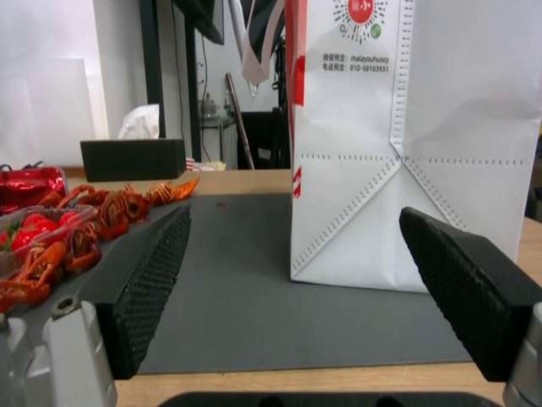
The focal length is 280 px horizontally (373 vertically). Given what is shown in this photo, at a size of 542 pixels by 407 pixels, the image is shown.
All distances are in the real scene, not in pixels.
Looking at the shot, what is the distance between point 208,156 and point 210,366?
208.8 centimetres

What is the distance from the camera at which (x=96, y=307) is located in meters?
0.07

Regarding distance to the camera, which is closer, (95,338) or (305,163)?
(95,338)

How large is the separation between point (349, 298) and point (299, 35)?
18.1 centimetres

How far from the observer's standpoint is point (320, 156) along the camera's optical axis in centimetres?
25.0

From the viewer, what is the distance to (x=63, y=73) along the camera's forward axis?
718 mm

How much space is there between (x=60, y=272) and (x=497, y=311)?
0.35 metres

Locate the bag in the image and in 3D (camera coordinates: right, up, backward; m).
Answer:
(406, 142), at (0.119, 0.039, -0.241)

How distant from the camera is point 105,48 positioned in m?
0.78

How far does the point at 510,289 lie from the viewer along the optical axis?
77mm

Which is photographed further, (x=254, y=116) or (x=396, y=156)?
(x=254, y=116)

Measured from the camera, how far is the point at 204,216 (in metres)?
0.46

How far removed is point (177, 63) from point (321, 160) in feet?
3.56

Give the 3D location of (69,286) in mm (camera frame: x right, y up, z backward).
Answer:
(-204, -64, -277)

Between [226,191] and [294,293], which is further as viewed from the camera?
[226,191]

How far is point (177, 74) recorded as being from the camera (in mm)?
1158

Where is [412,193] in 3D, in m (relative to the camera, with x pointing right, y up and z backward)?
(0.128, 0.005, -0.247)

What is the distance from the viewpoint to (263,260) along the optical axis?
0.32 metres
